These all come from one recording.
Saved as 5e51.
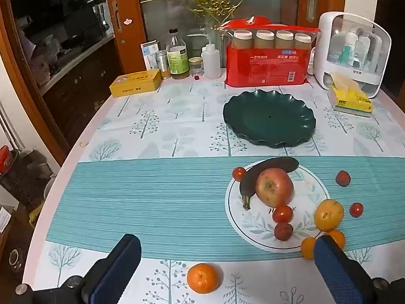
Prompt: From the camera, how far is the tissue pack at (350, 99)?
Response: 55 cm

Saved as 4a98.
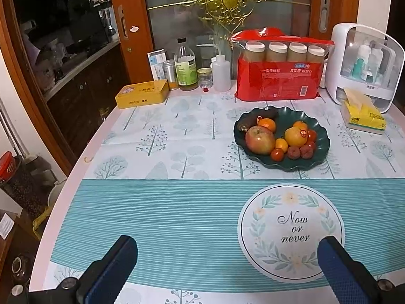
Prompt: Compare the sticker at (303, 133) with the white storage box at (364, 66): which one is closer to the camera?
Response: the sticker

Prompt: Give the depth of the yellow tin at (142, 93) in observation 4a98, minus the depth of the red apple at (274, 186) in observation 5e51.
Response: 32 cm

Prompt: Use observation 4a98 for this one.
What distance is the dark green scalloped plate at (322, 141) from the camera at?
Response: 50 cm

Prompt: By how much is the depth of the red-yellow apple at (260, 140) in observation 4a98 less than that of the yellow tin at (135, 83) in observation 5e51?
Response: 22 cm

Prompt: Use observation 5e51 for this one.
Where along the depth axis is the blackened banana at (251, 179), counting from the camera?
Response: 40 cm

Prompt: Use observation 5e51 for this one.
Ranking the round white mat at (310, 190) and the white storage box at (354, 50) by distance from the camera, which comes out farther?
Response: the white storage box

